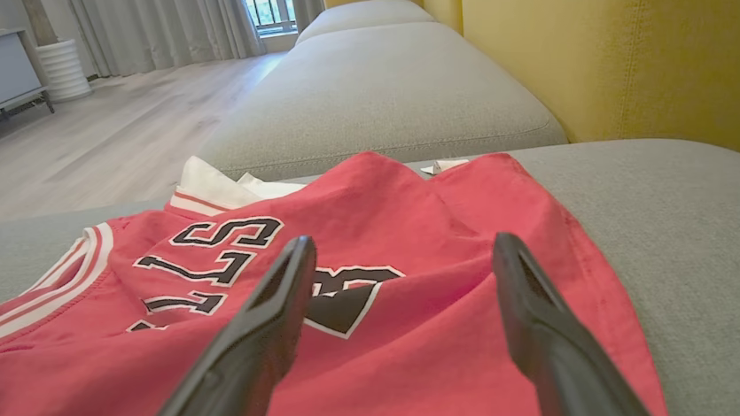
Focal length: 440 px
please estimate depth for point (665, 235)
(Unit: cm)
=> Roughly 26.7 cm.
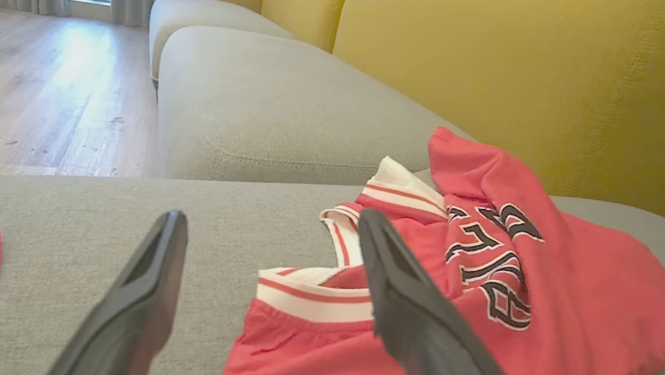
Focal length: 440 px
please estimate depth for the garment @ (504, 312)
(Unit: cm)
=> Roughly 26.0 cm.
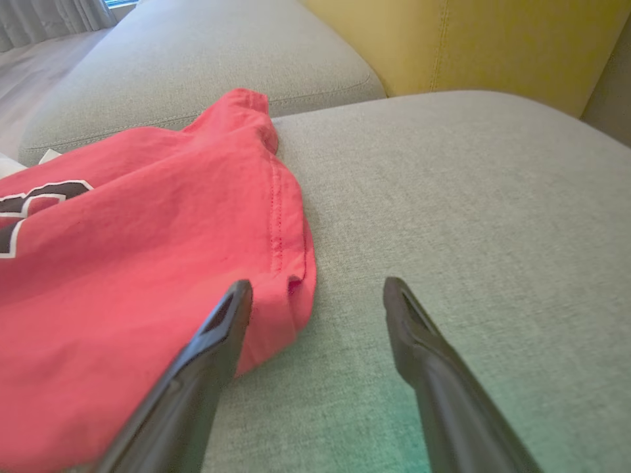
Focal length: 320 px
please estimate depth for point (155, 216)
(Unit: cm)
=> Roughly 17.4 cm.
